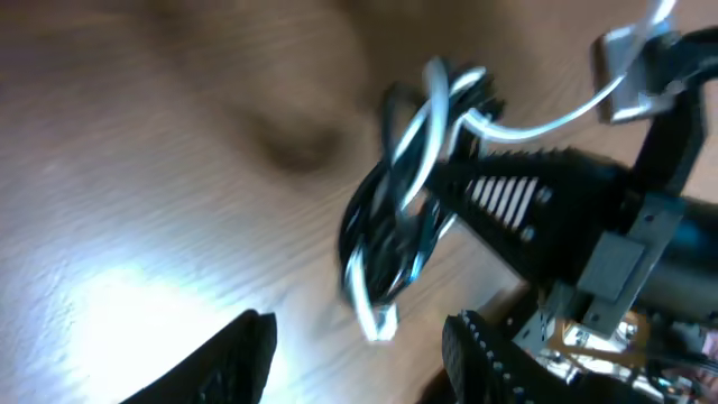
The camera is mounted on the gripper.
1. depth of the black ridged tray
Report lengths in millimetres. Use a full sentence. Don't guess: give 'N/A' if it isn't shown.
N/A
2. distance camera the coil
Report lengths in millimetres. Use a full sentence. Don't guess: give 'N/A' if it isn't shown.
The photo places the coil at a depth of 176mm.
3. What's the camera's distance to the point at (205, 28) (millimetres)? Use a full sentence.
Seen from the camera, the point at (205, 28) lies at a depth of 192mm.
